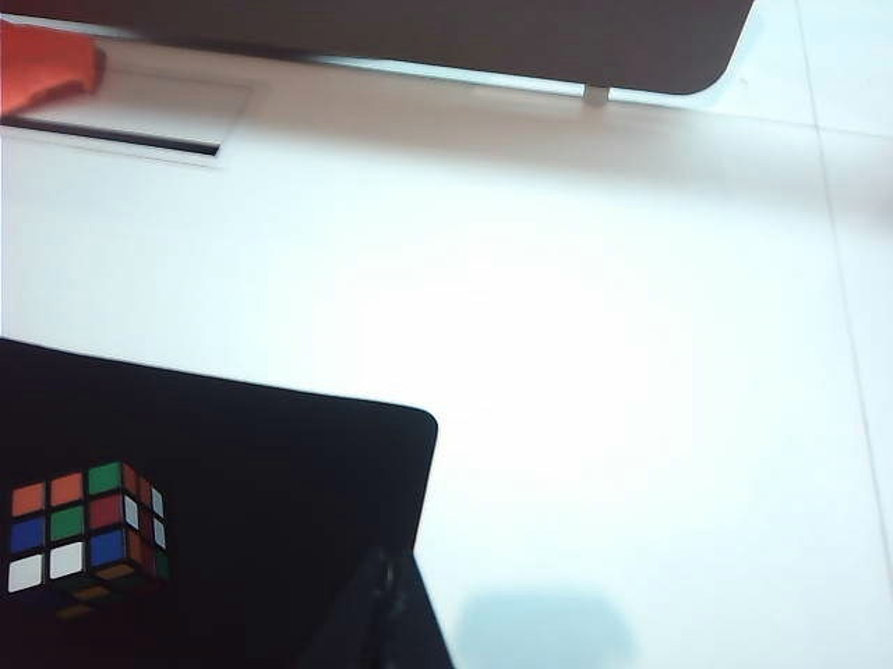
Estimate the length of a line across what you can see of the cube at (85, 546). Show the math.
Physical size ≈ 7.7 cm
Edges: (68, 473), (100, 608)
Apparent size = √((100 - 68)² + (608 - 473)²) = 139 px
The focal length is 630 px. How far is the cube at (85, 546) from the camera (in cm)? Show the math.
Depth = focal length · physical size / apparent size = 630 · 7.7 / 139 = 34.9 cm
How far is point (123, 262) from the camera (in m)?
0.49
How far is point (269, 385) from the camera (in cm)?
43.4
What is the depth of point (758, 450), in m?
0.41
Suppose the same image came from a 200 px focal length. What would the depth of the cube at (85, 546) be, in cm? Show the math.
Depth = focal length · physical size / apparent size = 200 · 7.7 / 139 = 11.1 cm
